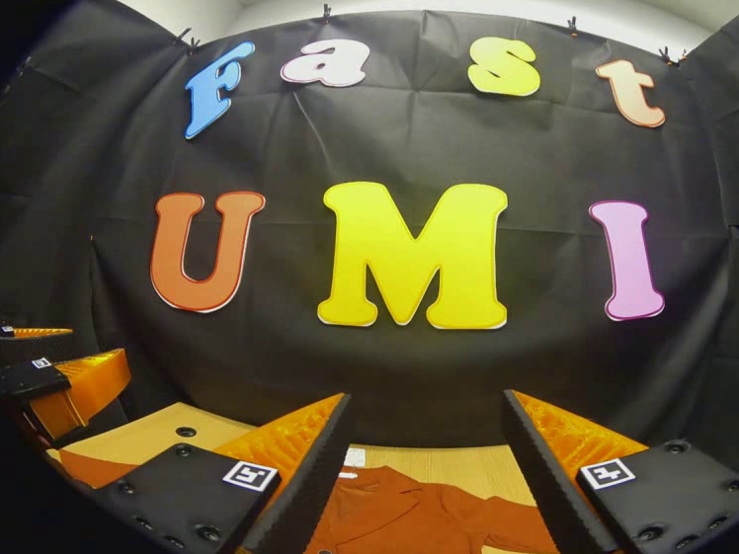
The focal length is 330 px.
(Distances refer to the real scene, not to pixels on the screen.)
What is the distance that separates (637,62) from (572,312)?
3.263 feet

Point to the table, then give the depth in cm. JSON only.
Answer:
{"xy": [466, 460], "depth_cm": 56.0}

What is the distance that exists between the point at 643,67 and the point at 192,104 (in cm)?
140.8

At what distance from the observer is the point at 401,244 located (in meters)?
0.58

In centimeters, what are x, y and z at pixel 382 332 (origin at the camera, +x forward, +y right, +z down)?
(57.6, 2.2, 11.6)

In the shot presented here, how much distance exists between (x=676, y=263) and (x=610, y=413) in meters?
0.45

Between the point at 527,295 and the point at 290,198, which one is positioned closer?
the point at 527,295

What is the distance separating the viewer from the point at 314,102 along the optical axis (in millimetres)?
638

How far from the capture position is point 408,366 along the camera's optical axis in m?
0.57

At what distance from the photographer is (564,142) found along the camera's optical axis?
573 millimetres

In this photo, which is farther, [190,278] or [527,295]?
[190,278]

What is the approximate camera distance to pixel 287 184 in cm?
62.7

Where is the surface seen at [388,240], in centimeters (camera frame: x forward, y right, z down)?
(58.0, 3.5, -7.6)

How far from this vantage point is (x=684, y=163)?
0.48 meters

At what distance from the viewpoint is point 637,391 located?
0.52 meters

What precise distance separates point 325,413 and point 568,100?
0.91 metres

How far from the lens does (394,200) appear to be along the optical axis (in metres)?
0.59
